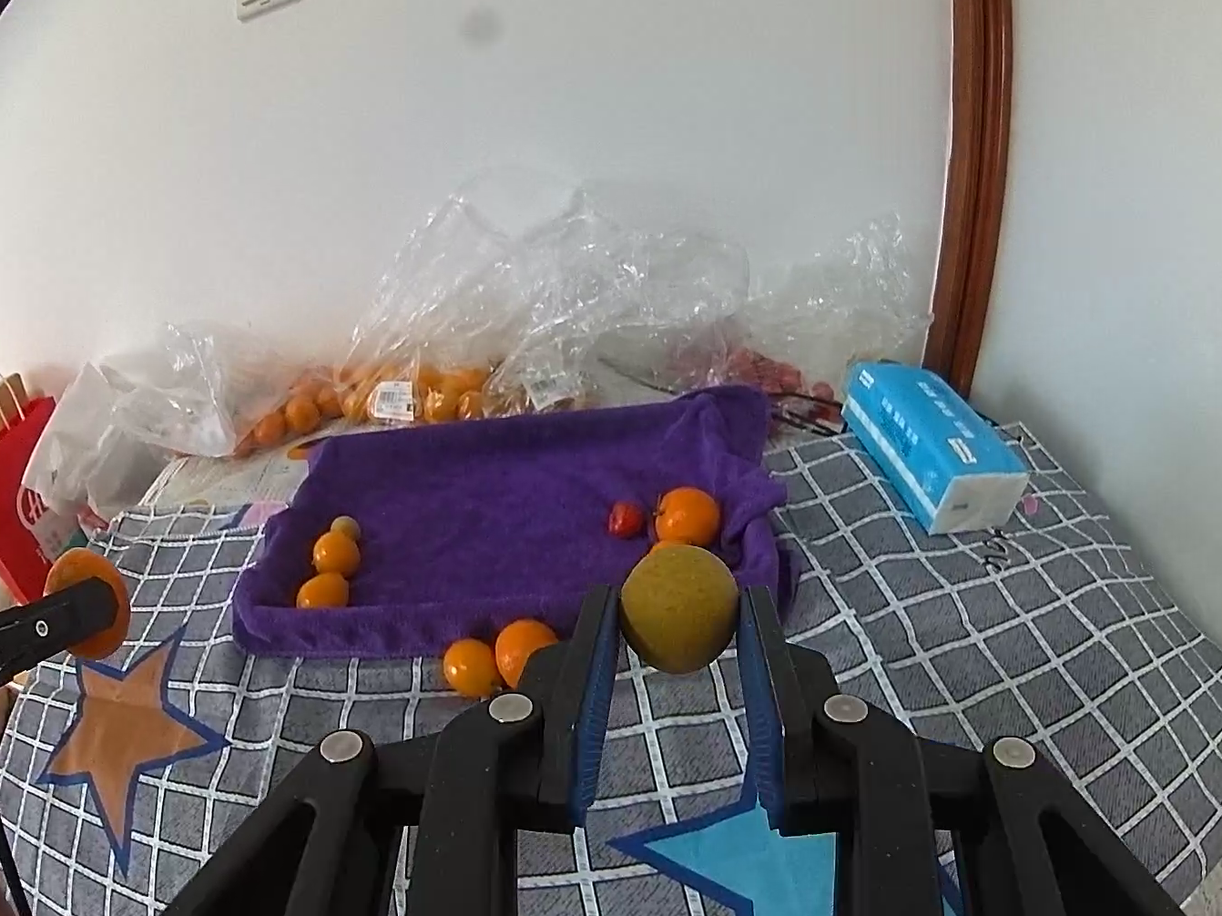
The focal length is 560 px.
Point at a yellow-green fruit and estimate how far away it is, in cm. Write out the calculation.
Location: (679, 597)
Edge pixels: (635, 651), (723, 563)
Size in the image = √((723 - 635)² + (651 - 563)²) = 124 px
Actual size ≈ 2.5 cm
Depth = focal length · actual size / size in the image = 560 · 2.5 / 124 = 11.3 cm
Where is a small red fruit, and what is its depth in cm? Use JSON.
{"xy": [624, 524], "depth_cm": 36.6}
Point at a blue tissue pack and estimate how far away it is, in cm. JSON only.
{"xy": [942, 458], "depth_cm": 35.6}
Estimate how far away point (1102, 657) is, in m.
0.26
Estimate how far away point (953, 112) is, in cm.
51.5
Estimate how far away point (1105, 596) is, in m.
0.30
